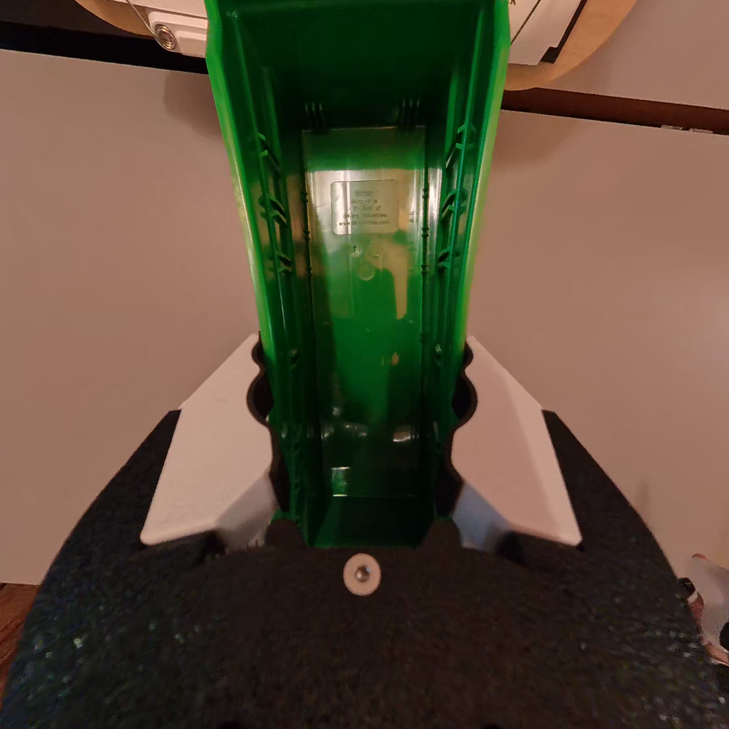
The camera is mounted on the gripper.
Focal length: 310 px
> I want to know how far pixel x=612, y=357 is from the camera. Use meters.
0.338
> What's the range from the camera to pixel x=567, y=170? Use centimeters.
29.9
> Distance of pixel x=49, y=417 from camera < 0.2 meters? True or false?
false
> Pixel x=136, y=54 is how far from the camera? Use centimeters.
27.8
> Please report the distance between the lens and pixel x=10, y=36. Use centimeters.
27.5
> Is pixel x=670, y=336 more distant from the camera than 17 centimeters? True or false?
true
